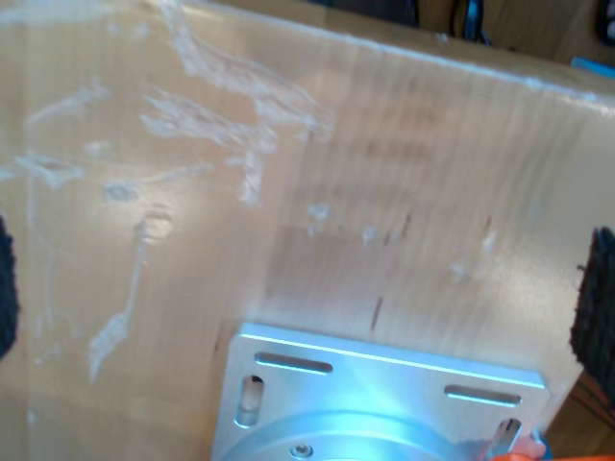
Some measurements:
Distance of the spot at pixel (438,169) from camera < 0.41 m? Yes.
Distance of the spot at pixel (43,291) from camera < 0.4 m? Yes.
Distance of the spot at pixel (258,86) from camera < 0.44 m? Yes.
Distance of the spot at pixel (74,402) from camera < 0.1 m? No.
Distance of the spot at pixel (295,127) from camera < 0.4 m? Yes.
